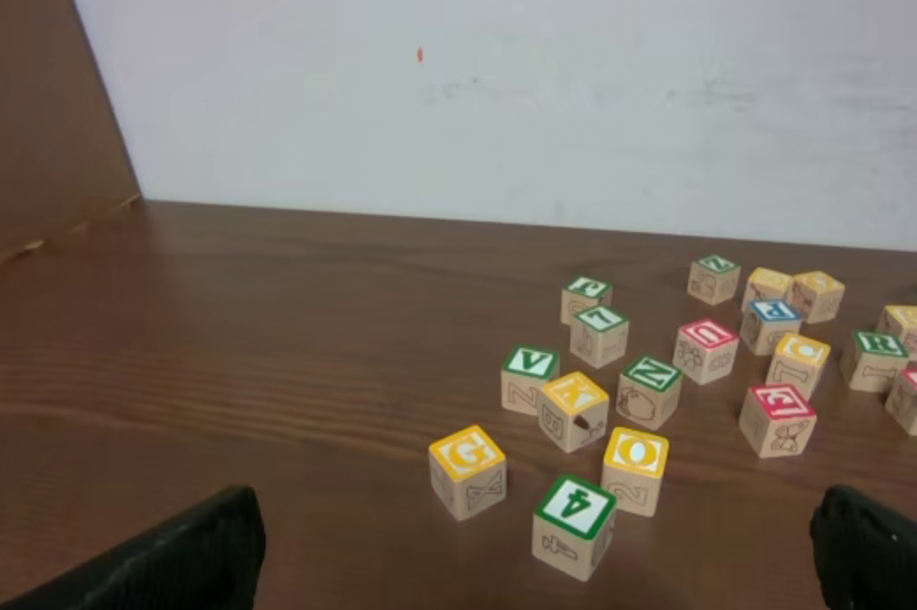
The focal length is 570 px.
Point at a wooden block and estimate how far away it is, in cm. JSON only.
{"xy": [638, 450], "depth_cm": 29.4}
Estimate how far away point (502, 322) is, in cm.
45.2
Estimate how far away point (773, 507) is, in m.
0.30
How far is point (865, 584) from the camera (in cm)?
8.2
